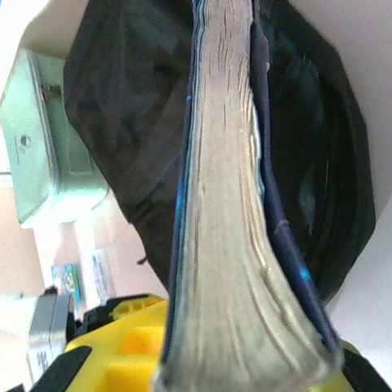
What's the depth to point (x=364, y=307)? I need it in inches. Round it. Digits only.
9
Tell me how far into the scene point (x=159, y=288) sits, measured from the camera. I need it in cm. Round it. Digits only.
44
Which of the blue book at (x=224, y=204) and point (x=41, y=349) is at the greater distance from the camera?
point (x=41, y=349)
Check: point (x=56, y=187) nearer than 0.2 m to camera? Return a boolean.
false
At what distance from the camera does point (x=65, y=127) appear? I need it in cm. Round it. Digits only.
48
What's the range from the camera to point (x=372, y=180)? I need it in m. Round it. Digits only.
0.23
